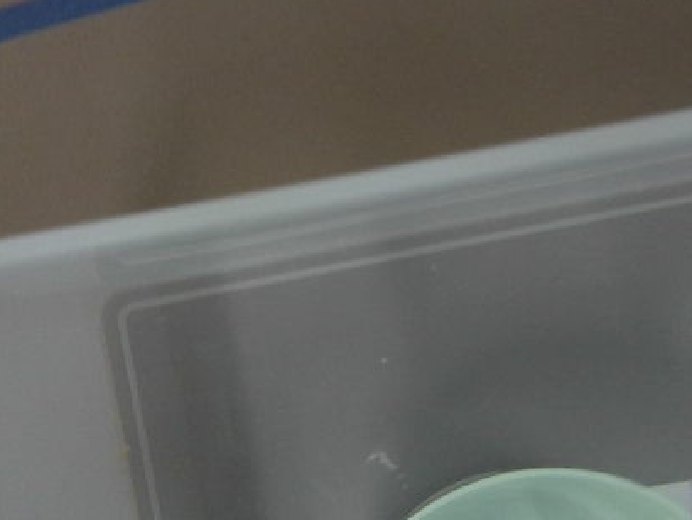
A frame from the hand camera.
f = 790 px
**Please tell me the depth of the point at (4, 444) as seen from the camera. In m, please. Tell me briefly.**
Somewhere near 0.250 m.

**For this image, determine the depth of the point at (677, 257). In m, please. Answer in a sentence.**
The point at (677, 257) sits about 0.245 m away.

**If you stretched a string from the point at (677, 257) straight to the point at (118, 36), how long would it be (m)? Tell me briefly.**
Just about 0.189 m.

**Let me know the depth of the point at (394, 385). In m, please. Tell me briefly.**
Looks like 0.247 m.

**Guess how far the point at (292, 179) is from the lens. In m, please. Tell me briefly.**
0.248 m.

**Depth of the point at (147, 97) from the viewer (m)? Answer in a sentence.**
It's 0.248 m away.

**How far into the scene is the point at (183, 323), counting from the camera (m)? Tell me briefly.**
Looks like 0.248 m.

